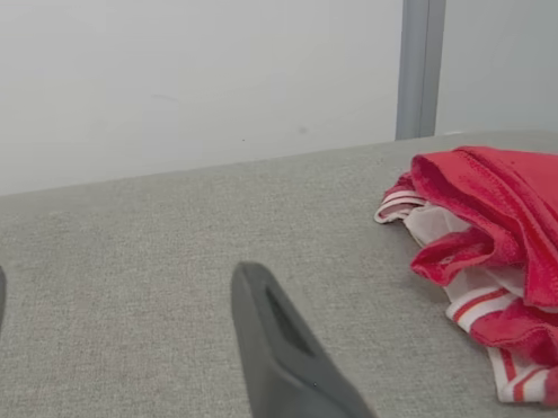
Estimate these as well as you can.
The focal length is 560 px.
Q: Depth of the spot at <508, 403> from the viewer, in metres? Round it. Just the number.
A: 0.26
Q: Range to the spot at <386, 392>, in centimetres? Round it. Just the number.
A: 26
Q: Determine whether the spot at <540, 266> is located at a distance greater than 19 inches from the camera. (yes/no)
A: No
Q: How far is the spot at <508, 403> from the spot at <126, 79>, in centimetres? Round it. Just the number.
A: 46
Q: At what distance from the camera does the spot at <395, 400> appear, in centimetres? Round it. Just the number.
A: 26
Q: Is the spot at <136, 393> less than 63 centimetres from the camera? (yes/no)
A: Yes
